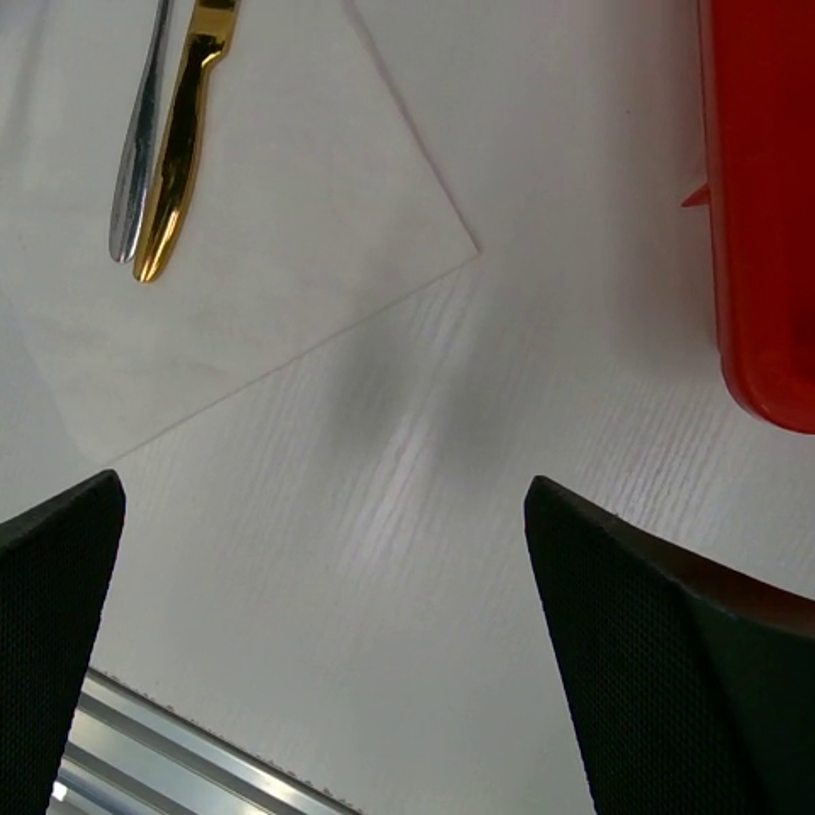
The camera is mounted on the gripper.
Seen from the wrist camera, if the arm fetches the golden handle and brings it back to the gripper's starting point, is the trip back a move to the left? No.
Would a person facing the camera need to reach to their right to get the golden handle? Yes.
